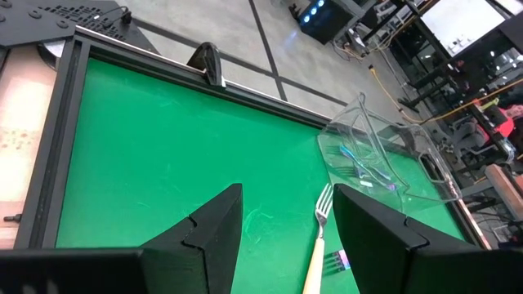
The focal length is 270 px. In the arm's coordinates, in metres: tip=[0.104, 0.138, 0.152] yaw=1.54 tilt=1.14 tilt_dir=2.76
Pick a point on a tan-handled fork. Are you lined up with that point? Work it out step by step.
Tan-handled fork: pixel (324, 203)
Spot straight below the gripper: (157, 274)
Offset right in the picture ≈ 0.212 m
Offset up in the picture ≈ 0.127 m
Picture right, in the arm's axes = (cos(yaw), sin(yaw)) = (cos(1.54), sin(1.54)) = (0.031, 1.000)
Picture up, in the arm's axes = (-sin(yaw), cos(yaw)) = (-1.000, 0.031)
Move = offset right × picture right + offset up × picture up = 0.212 × (0.031, 1.000) + 0.127 × (-1.000, 0.031) = (-0.120, 0.216) m
Goal = tip + move = (0.104, 0.138) + (-0.120, 0.216) = (-0.016, 0.354) m
Distance to move = √((-0.120)² + 0.216²) = 0.247 m
Lined up (within 0.02 m)? 0.247 ≥ 0.02, so no
